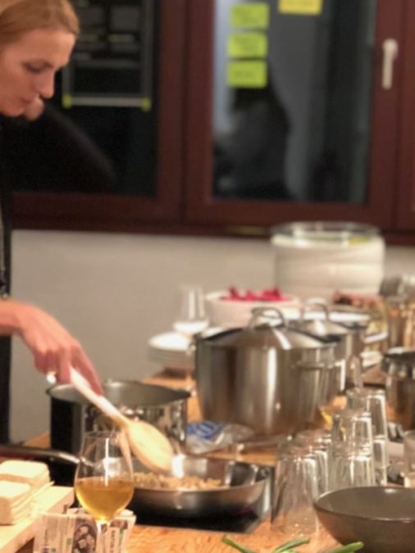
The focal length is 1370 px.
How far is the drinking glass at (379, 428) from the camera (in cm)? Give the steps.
Edges: (371, 388), (377, 483)
Real size ≈ 16.2 cm
Size in the image = sqrt((377 - 371)^2 + (483 - 388)^2) = 95 px
Distance from the camera = focal length * real size / size in the image = 1370 * 16.2 / 95 = 233.6 cm
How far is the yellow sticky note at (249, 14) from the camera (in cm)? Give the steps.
Edges: (229, 15), (269, 15)
Real size ≈ 15.1 cm
Size in the image = 269 - 229 = 40 px
Distance from the camera = focal length * real size / size in the image = 1370 * 15.1 / 40 = 517.2 cm
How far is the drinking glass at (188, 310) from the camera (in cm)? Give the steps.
Edges: (190, 284), (190, 337)
Real size ≈ 14.5 cm
Size in the image = 337 - 284 = 53 px
Distance from the camera = focal length * real size / size in the image = 1370 * 14.5 / 53 = 374.8 cm
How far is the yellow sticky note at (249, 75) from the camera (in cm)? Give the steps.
Edges: (226, 74), (267, 74)
Real size ≈ 15.3 cm
Size in the image = 267 - 226 = 41 px
Distance from the camera = focal length * real size / size in the image = 1370 * 15.3 / 41 = 511.2 cm
